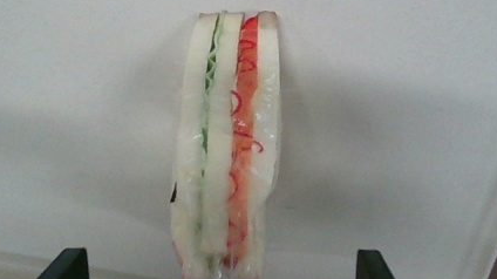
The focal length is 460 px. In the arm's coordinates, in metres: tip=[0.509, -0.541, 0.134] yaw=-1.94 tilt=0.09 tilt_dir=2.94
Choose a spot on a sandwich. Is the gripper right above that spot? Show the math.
Sandwich: pixel (227, 151)
Going straight down, the gripper lands at: (231, 200)
Gap right in the picture ≈ -0.001 m
Gap up in the picture ≈ 0.019 m
Picture right, in the arm's axes = (cos(yaw), sin(yaw)) = (cos(-1.94), sin(-1.94)) = (-0.361, -0.933)
Picture up, in the arm's axes = (-sin(yaw), cos(yaw)) = (0.933, -0.361)
Move = gap right × picture right + gap up × picture up = -0.001 × (-0.361, -0.933) + 0.019 × (0.933, -0.361) = (0.018, -0.006) m
New position = tip + move = (0.509, -0.541) + (0.018, -0.006) = (0.527, -0.547) m
Length of the move = √(0.018² + (-0.006)²) = 0.019 m
Lined up (within 0.02 m)? 0.019 < 0.02, so yes
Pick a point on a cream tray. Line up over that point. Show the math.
Cream tray: pixel (409, 58)
Going straight down, the gripper lands at: (231, 200)
Gap right in the picture ≈ 0.106 m
Gap up in the picture ≈ 0.053 m
Picture right, in the arm's axes = (cos(yaw), sin(yaw)) = (cos(-1.94), sin(-1.94)) = (-0.361, -0.933)
Picture up, in the arm's axes = (-sin(yaw), cos(yaw)) = (0.933, -0.361)
Move = gap right × picture right + gap up × picture up = 0.106 × (-0.361, -0.933) + 0.053 × (0.933, -0.361) = (0.011, -0.118) m
New position = tip + move = (0.509, -0.541) + (0.011, -0.118) = (0.520, -0.659) m
Length of the move = √(0.011² + (-0.118)²) = 0.119 m
Lined up before the move (within 0.02 m)? 0.119 ≥ 0.02, so no
